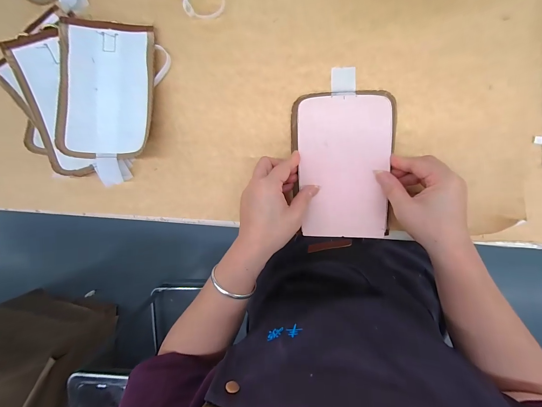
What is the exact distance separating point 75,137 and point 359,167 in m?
0.382

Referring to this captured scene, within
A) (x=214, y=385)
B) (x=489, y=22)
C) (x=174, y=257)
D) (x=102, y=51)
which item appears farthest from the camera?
(x=174, y=257)

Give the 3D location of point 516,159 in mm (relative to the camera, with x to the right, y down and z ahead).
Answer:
(297, -53, 299)

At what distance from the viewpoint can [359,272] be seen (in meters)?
0.355

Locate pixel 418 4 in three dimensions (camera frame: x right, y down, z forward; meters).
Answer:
(0.184, -0.248, 0.310)

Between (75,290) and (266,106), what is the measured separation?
1.301 metres

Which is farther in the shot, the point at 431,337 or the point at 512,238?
the point at 512,238

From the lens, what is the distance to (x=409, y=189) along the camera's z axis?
319 millimetres

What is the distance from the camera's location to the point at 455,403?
0.186 metres

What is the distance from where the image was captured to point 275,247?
0.281 m

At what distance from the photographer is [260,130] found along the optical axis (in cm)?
34.3

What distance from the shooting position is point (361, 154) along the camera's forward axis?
30.9cm

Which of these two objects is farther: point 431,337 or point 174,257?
point 174,257

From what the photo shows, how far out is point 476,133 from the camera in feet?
1.014

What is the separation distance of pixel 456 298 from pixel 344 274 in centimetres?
13.3

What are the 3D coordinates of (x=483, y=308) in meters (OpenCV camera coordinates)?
(0.220, 0.109, 0.257)

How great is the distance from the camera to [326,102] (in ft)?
1.034

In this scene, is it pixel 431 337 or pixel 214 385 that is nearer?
pixel 214 385

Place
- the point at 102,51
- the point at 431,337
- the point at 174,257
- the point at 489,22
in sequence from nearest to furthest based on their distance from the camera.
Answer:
1. the point at 431,337
2. the point at 489,22
3. the point at 102,51
4. the point at 174,257

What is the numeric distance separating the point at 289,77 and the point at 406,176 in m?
0.198

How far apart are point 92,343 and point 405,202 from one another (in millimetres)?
1274

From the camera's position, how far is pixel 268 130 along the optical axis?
342 mm

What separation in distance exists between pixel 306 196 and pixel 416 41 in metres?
0.240
